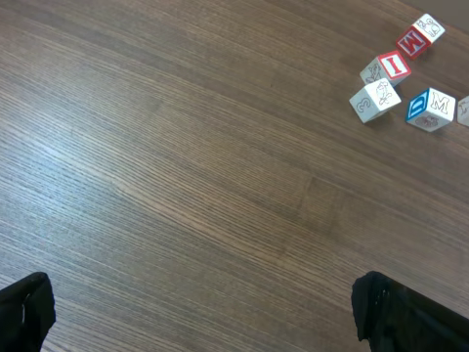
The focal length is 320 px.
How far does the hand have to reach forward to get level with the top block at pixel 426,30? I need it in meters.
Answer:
0.315 meters along the approach axis.
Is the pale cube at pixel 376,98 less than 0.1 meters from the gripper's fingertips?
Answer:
Nope
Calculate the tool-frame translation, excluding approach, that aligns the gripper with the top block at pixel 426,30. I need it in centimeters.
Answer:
The gripper should go 24.2 centimeters right and 6.5 centimeters up.
